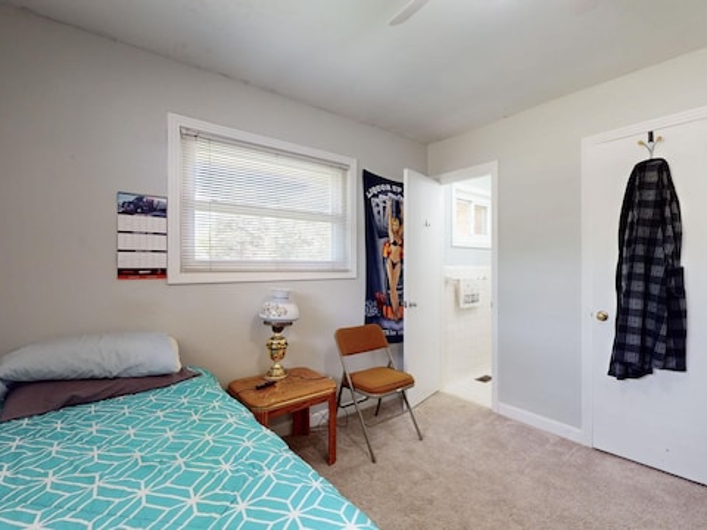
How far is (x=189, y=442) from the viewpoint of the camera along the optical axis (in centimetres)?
131

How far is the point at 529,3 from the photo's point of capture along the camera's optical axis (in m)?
1.61

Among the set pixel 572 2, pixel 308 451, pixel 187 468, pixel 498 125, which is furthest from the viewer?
pixel 498 125

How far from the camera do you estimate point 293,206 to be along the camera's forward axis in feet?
9.03

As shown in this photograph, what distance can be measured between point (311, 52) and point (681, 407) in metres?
3.06

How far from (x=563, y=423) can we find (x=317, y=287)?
212cm

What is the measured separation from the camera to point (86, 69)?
6.66 ft

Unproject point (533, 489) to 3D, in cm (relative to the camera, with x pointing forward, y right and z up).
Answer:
(192, 103, -127)

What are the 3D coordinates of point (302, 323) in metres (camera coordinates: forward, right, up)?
(2.76, -0.38, -0.45)

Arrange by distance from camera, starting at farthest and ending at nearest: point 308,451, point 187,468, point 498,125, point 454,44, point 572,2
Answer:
1. point 498,125
2. point 308,451
3. point 454,44
4. point 572,2
5. point 187,468

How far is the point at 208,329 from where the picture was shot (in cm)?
237

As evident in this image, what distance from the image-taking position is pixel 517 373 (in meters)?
2.80

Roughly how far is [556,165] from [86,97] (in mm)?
2997

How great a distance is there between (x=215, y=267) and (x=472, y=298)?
106 inches

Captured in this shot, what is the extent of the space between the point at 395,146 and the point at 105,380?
2774 mm

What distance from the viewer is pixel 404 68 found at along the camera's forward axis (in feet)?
7.30

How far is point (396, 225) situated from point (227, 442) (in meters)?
2.34

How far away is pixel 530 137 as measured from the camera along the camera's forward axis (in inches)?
106

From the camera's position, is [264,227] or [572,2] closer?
[572,2]

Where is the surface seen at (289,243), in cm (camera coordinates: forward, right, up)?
(274, -47, 16)

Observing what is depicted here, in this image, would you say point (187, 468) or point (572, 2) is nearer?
point (187, 468)

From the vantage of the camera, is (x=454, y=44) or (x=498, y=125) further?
(x=498, y=125)

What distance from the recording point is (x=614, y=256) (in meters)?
2.21
